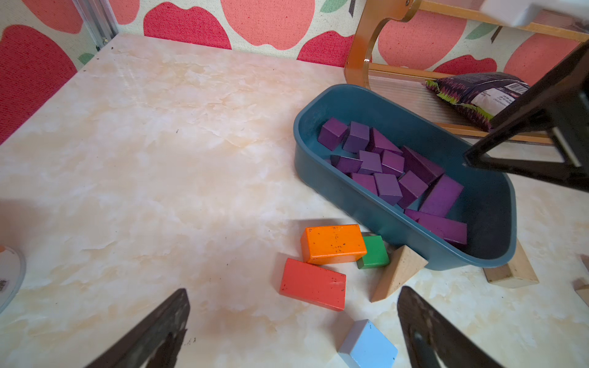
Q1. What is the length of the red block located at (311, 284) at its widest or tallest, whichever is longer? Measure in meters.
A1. about 0.06 m

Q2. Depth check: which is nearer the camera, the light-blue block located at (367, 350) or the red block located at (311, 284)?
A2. the light-blue block

